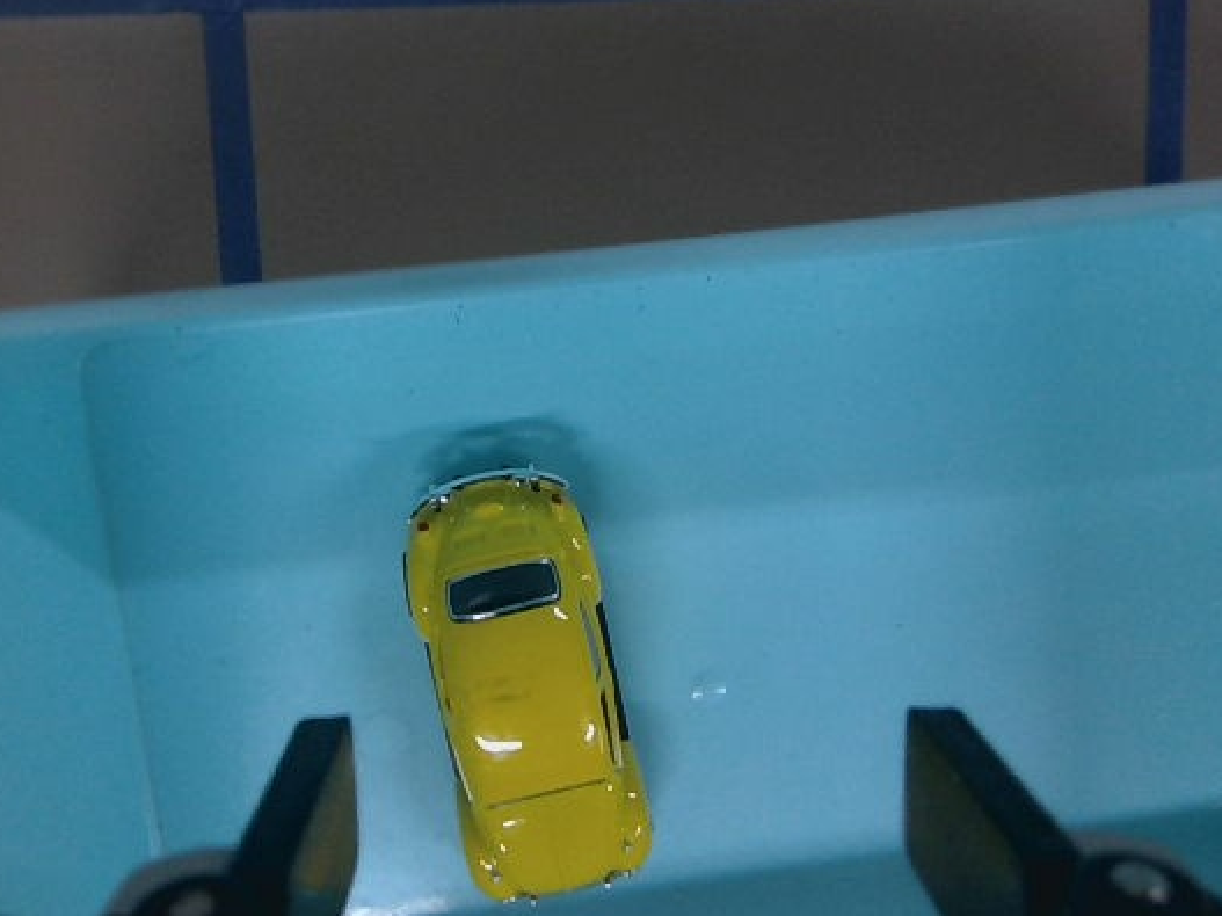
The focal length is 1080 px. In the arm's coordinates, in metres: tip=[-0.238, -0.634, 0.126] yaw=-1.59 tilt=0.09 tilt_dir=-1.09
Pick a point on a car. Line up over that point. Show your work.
Car: pixel (502, 566)
Where the gripper would land: (569, 591)
Offset right in the picture ≈ -0.015 m
Offset up in the picture ≈ 0.006 m
Picture right, in the arm's axes = (cos(yaw), sin(yaw)) = (cos(-1.59), sin(-1.59)) = (-0.019, -1.000)
Picture up, in the arm's axes = (-sin(yaw), cos(yaw)) = (1.000, -0.019)
Move = offset right × picture right + offset up × picture up = -0.015 × (-0.019, -1.000) + 0.006 × (1.000, -0.019) = (0.006, 0.015) m
Goal = tip + move = (-0.238, -0.634) + (0.006, 0.015) = (-0.232, -0.619) m
Distance to move = √(0.006² + 0.015²) = 0.016 m
Lined up already (within 0.02 m)? 0.016 < 0.02, so yes
